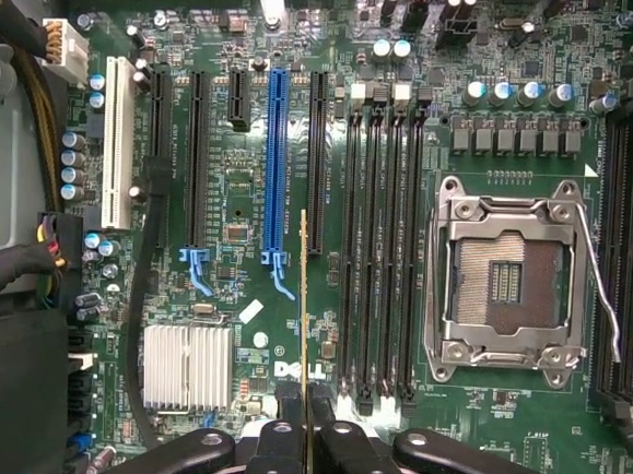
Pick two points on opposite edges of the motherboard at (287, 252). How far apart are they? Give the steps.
Physical size ≈ 26.6 cm
Opposite edges: (84, 252), (620, 252)
Apparent size = 620 - 84 = 536 px
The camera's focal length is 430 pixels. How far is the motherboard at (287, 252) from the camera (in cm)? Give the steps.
Depth = focal length * physical size / apparent size = 430 * 26.6 / 536 = 21.3 cm
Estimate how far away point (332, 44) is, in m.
0.218
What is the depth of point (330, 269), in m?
0.220
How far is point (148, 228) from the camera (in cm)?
20.9
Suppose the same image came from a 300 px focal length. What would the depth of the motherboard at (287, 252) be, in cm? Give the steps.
Depth = focal length * physical size / apparent size = 300 * 26.6 / 536 = 14.9 cm
